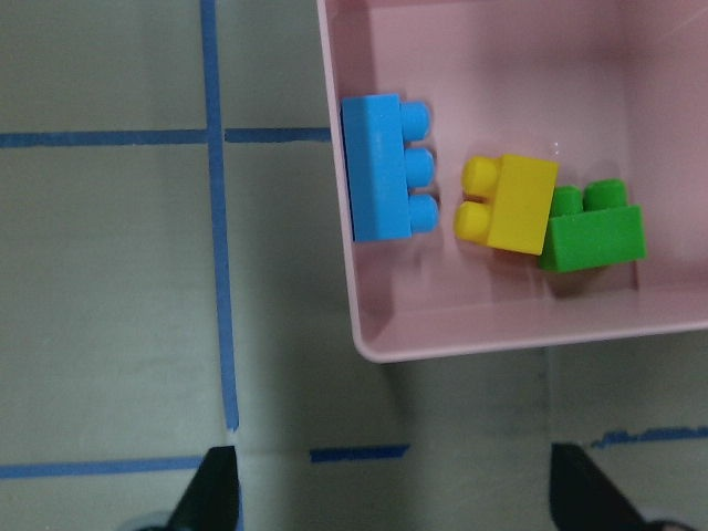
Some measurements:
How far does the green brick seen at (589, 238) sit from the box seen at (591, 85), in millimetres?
107 mm
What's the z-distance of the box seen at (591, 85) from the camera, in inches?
14.2 in
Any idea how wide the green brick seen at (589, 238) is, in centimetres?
6.6 cm
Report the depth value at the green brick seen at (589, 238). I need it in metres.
0.357 m
